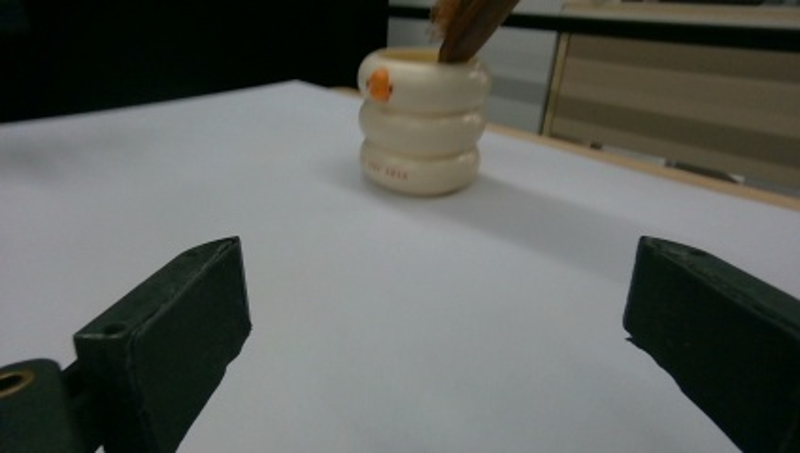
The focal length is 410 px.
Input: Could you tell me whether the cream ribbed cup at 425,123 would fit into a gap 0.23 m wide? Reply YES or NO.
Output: YES.
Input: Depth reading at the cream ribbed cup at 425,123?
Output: Estimated at 0.294 m.
